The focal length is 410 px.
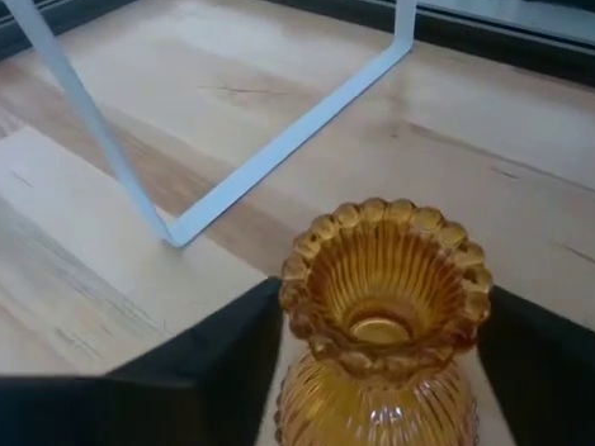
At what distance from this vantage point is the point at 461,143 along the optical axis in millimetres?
223

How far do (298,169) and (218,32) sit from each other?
0.186m

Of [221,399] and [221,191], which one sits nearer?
[221,399]

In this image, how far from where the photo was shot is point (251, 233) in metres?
0.201

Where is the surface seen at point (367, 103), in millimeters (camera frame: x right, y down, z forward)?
(45, -76, 258)

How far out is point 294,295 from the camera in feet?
0.288

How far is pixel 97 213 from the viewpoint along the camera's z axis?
0.733ft

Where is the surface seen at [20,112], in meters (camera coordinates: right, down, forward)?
(-0.186, -0.075, 0.297)

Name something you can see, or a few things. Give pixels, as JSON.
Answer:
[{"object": "amber glass holder", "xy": [383, 326]}]

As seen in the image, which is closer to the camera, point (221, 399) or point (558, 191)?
point (221, 399)

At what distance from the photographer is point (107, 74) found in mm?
319

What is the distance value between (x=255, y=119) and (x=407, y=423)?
20.7 centimetres

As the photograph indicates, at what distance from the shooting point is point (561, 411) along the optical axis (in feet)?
0.210

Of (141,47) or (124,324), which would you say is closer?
(124,324)

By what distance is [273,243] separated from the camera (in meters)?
0.195

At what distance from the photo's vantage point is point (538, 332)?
0.070 metres

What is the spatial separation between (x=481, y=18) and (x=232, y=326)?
29.5cm

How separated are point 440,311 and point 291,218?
0.120 metres
